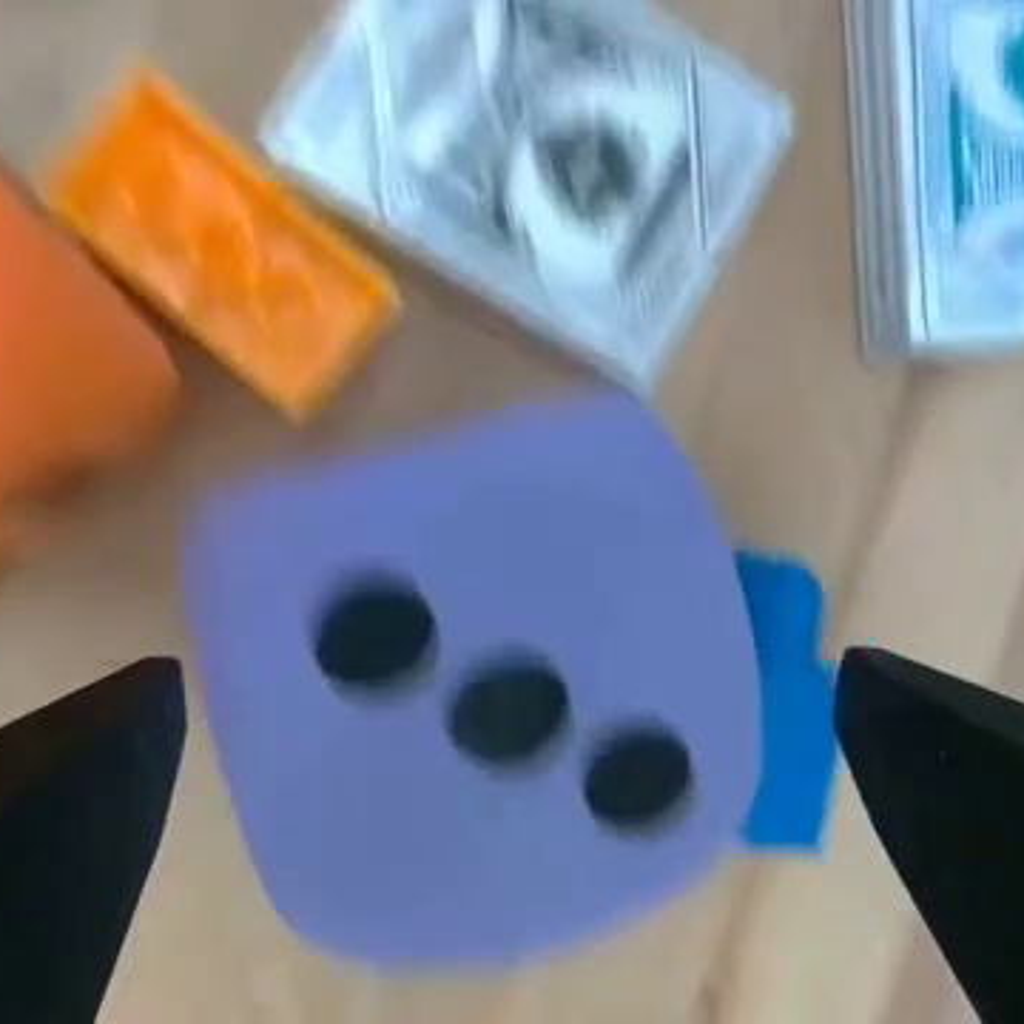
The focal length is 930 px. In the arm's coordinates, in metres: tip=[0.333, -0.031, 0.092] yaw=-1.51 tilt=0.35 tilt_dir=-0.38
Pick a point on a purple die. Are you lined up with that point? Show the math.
Purple die: pixel (484, 684)
Where the gripper would land: (476, 657)
Gap right in the picture ≈ 0.001 m
Gap up in the picture ≈ -0.004 m
Picture right, in the arm's axes = (cos(yaw), sin(yaw)) = (cos(-1.51), sin(-1.51)) = (0.061, -0.998)
Picture up, in the arm's axes = (-sin(yaw), cos(yaw)) = (0.998, 0.061)
Move = gap right × picture right + gap up × picture up = 0.001 × (0.061, -0.998) + (-0.004) × (0.998, 0.061) = (-0.004, -0.001) m
Target = tip + move = (0.333, -0.031) + (-0.004, -0.001) = (0.329, -0.032) m
Length of the move = √((-0.004)² + (-0.001)²) = 0.004 m
Lined up (within 0.02 m)? 0.004 < 0.02, so yes
